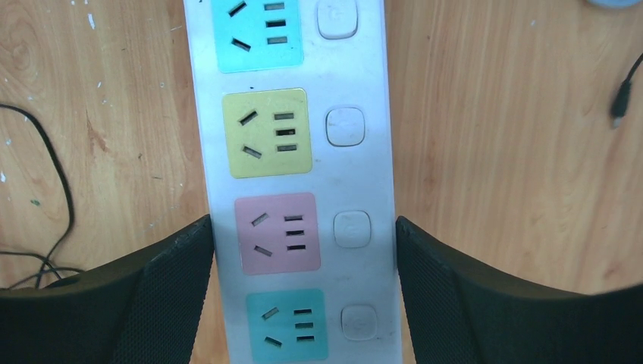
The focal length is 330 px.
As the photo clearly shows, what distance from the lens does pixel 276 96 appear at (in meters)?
0.127

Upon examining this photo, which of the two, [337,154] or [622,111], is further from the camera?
[622,111]

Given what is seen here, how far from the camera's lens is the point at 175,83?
0.216 metres

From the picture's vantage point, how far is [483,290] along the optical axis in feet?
0.223

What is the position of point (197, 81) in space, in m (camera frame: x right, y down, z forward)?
(-0.047, -0.039, 0.128)

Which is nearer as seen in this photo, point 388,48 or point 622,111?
point 388,48

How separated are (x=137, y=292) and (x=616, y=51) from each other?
32.1 centimetres

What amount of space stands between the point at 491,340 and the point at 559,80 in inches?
9.53

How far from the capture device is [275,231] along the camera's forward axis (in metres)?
0.135

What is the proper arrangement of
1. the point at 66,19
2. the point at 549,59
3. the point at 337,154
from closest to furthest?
the point at 337,154 < the point at 66,19 < the point at 549,59

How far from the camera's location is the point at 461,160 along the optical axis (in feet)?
0.803

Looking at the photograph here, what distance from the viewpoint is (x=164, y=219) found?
9.49 inches

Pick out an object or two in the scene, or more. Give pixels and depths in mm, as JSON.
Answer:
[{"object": "pink socket", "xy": [277, 231], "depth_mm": 135}]

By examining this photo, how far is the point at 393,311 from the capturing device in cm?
14.1

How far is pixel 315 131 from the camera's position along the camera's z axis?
5.09 inches

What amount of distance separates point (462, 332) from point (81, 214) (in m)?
0.261

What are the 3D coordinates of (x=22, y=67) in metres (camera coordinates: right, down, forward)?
(-0.189, -0.072, 0.207)

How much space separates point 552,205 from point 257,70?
259mm
